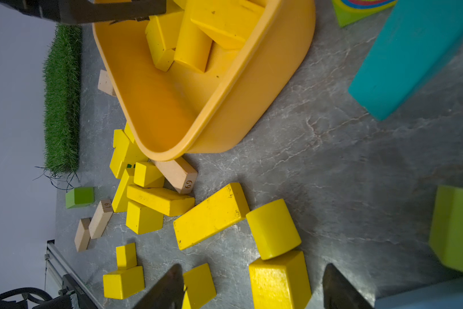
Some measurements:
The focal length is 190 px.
Is the 5 cm opening of the gripper too small for the short cylinder at (271, 229)? (yes/no)
no
To get the yellow cube at (279, 285) onto the short cylinder at (271, 229), is the required image direction down or up?
up
Which way, left or right, should the smaller cube at (197, 288) be dragged across the image to reach the yellow cube at (279, 285)?
right
